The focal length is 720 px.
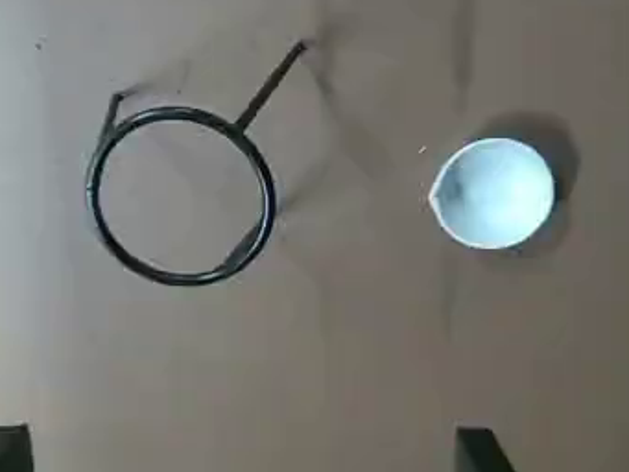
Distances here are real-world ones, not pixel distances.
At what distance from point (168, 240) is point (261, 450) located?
17.0cm

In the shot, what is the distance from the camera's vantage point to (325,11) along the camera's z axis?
0.387 m

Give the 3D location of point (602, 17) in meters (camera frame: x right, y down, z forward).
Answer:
(0.156, -0.119, 0.385)

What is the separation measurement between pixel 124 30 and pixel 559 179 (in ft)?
0.875

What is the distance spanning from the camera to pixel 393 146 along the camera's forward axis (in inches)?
16.46

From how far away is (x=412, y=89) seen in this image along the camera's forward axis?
1.324 ft

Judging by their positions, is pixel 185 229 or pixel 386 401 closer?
pixel 185 229

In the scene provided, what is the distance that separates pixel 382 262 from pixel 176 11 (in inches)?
7.67

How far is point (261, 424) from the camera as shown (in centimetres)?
50.3

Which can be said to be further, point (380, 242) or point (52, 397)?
point (52, 397)

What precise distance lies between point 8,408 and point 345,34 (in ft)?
1.146

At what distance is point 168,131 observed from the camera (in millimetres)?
418

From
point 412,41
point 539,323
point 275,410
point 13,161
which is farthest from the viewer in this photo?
point 275,410

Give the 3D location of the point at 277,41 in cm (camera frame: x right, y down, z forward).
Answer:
(-2.1, -11.0, 39.4)

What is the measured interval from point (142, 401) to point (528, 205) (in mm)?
287

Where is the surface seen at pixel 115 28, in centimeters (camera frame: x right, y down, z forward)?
(-11.3, -11.8, 39.3)

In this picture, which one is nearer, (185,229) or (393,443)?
(185,229)

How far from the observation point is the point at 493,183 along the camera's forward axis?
1.363 ft

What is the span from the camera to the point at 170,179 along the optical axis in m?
0.430

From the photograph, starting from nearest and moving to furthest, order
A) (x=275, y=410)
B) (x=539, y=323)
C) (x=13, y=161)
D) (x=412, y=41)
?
(x=412, y=41) < (x=13, y=161) < (x=539, y=323) < (x=275, y=410)

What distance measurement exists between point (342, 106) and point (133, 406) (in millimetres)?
256

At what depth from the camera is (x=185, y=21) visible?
0.391 m

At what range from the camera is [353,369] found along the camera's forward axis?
482 mm
